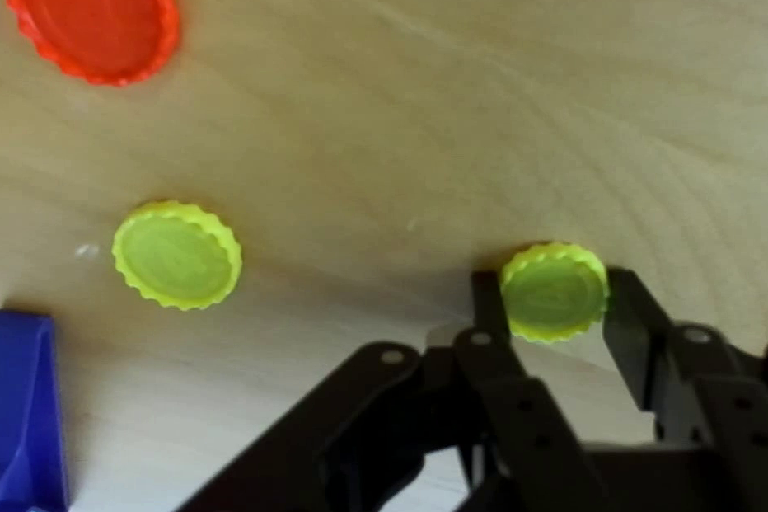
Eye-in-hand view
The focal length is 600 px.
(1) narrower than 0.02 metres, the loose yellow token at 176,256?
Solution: No
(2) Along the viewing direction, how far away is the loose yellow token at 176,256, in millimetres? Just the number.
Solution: 159
